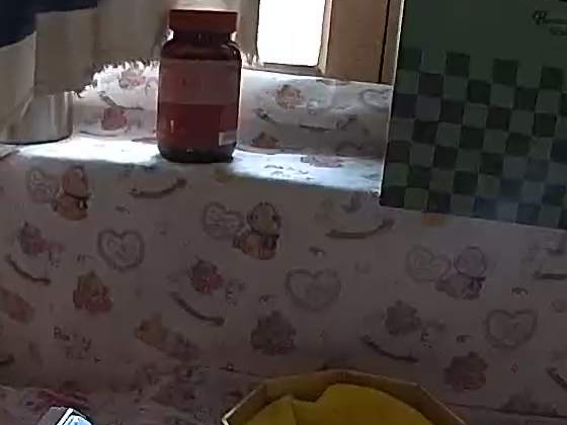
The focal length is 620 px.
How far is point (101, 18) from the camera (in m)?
0.337
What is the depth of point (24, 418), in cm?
36.8
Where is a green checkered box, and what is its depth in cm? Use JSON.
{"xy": [534, 109], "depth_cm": 33.0}
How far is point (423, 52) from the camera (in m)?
0.326
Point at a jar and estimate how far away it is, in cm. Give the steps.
Location: (196, 128)
Edge pixels: (195, 162), (203, 10)
Apparent size = sqrt((203 - 195)^2 + (162 - 10)^2) = 152 px
Real size ≈ 10.2 cm
Depth = focal length * real size / apparent size = 620 * 10.2 / 152 = 41.6 cm
